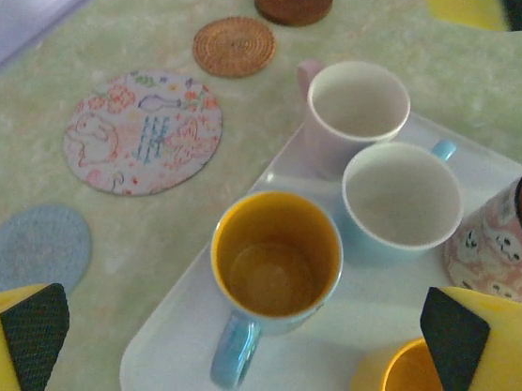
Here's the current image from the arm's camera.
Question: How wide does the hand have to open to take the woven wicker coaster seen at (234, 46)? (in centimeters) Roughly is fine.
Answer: 11

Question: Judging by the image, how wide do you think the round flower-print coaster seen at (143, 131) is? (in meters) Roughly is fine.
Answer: 0.18

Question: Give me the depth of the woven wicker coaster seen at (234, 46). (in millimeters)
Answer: 476

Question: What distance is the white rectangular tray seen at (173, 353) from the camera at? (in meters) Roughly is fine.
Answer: 0.31

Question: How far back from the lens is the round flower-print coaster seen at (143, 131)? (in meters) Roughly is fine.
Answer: 0.42

